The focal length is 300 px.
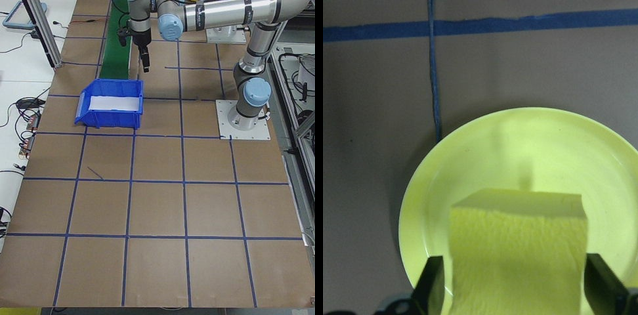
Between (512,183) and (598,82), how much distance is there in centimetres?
9.2

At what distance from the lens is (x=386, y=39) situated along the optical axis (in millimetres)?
215

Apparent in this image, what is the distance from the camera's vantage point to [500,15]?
7.96 inches

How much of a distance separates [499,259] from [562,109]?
11.5 centimetres

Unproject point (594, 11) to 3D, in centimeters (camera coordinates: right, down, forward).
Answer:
(7.5, -9.5, 19.5)

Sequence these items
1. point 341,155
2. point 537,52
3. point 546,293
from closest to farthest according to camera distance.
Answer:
1. point 546,293
2. point 537,52
3. point 341,155

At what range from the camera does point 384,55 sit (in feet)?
0.713

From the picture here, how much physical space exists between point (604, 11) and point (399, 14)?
0.450ft

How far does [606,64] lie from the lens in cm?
20.2

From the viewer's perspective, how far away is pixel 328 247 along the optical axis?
0.253 meters

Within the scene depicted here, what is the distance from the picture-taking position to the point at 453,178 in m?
0.221

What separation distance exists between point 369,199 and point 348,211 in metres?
0.021

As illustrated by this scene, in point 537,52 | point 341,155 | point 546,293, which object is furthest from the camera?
point 341,155

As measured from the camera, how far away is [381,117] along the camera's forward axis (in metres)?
0.227

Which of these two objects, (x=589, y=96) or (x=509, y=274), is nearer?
(x=509, y=274)

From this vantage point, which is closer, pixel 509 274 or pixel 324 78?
pixel 509 274

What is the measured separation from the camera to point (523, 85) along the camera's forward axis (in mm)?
210

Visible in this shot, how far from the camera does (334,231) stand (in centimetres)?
24.9

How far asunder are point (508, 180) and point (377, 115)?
0.353 feet

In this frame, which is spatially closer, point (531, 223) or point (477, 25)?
point (531, 223)

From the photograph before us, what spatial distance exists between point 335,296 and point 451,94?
198 millimetres

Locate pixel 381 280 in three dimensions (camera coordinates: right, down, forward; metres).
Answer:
(-0.081, 0.101, 0.253)

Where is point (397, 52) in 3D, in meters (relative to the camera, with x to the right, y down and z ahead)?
(-0.058, -0.074, 0.215)
